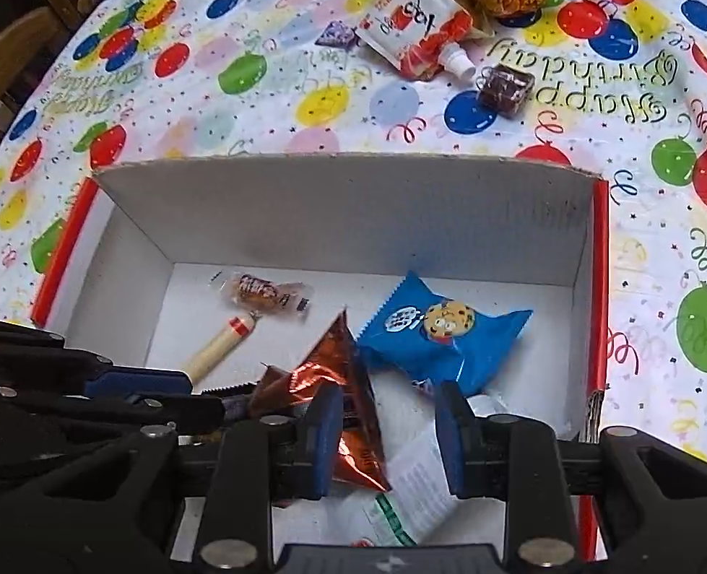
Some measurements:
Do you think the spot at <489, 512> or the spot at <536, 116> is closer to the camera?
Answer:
the spot at <489, 512>
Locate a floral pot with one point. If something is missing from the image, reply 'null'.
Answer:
null
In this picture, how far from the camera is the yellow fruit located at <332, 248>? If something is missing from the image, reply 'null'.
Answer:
null
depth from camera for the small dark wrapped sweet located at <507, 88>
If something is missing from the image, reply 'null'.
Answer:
34.9 centimeters
